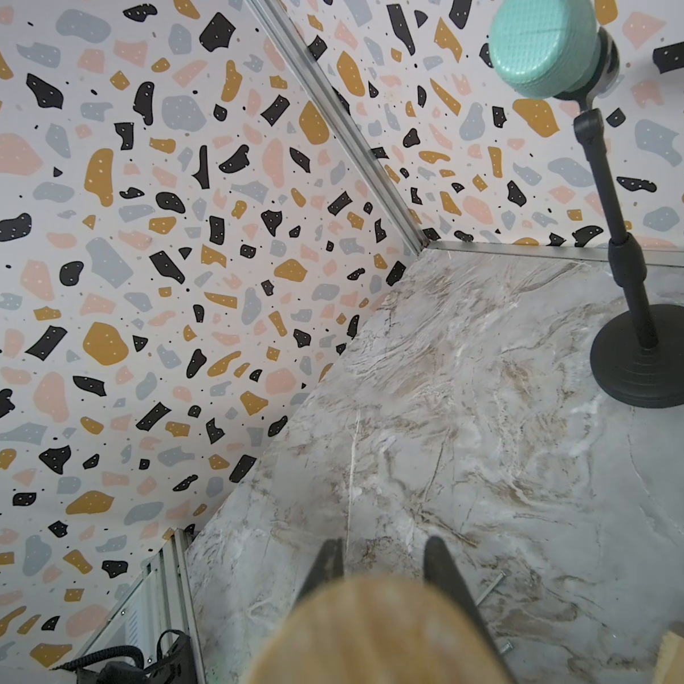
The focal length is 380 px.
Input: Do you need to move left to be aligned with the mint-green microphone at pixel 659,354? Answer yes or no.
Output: No.
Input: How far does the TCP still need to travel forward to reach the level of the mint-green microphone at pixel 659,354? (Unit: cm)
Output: Roughly 27.3cm ahead of the tips.
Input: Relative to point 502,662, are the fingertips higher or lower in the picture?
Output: The fingertips are higher in the picture.
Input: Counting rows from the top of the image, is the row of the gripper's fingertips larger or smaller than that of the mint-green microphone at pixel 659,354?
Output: The row number is larger for the gripper's fingertips.
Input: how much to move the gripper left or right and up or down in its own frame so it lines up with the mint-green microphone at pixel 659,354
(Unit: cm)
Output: It's 27.0cm to the right and 9.4cm down.
